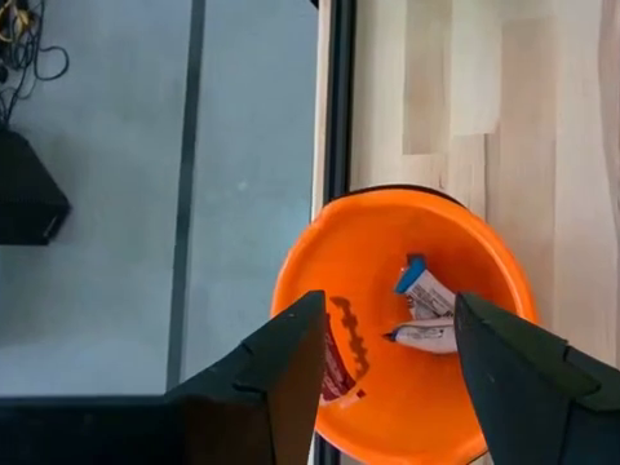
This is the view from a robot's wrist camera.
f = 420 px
Q: Seen from the camera, which is farther off, the spot at <194, 61> or the orange bucket seen at <363, 233>?
A: spot at <194, 61>
Q: Which has more distance from the camera: the spot at <579, 138> or the spot at <93, 221>?
A: spot at <93, 221>
Q: Depth estimate for the spot at <491, 123>, please. [millimeters] A rough figure will do.
A: 346
Q: Of the two, the spot at <344, 160> and the spot at <283, 249>, which is closest to the camera?
A: spot at <344, 160>
Q: Measure how far the spot at <344, 160> and the orange bucket seen at <363, 233> are from each other. [millimeters] A rough figure will do.
A: 129
Q: Distance of the spot at <423, 297> from the lens, in millimeters? A rough figure will do.
A: 332
Q: The spot at <491, 123> from the spot at <194, 61>, distance, in millimeters? A rough figure will do.
A: 1598
